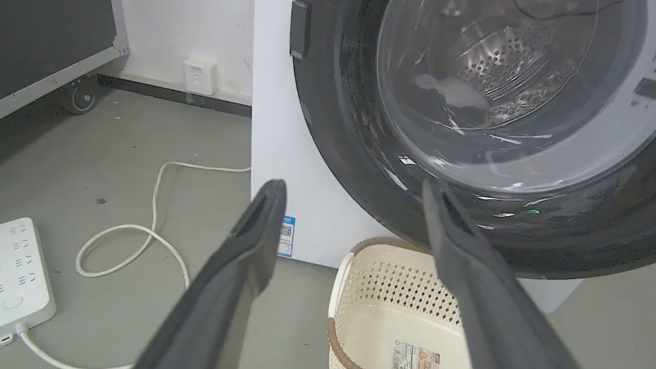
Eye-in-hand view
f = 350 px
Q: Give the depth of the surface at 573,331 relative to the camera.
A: ~65.9 cm
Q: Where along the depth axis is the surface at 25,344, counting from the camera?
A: ~55.4 cm
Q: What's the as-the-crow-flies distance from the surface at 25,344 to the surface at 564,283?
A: ~90.0 cm
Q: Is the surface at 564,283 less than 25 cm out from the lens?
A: No
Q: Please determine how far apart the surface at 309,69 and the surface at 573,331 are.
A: ~72.0 cm
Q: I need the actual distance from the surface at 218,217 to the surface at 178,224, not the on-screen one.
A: ~8.0 cm
